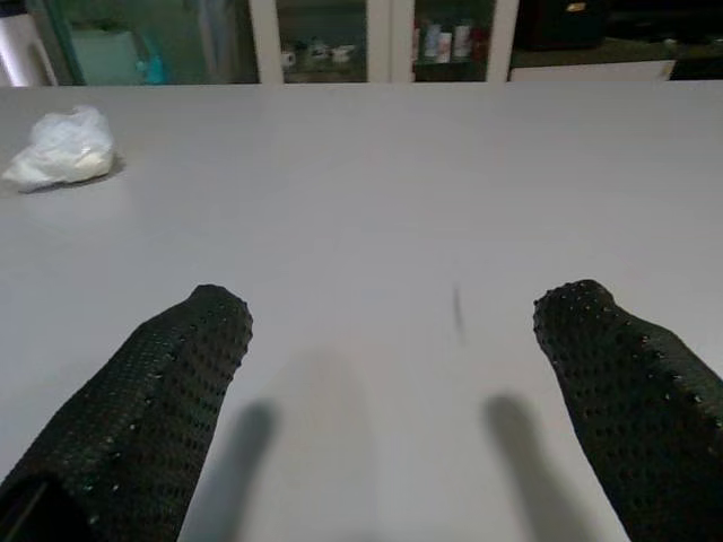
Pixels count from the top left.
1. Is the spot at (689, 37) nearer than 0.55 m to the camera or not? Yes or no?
No
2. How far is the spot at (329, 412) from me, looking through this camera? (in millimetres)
144 mm
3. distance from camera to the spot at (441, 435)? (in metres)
0.136 m
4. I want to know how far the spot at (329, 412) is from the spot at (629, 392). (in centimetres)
9.2 cm
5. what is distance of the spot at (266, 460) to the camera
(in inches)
5.2 in
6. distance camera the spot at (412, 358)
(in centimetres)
16.1 cm
